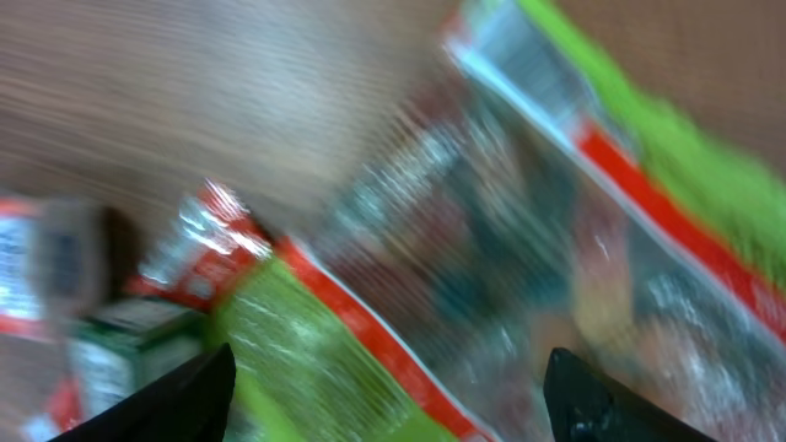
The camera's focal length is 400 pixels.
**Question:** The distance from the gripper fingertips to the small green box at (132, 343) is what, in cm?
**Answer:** Looks like 7.5cm.

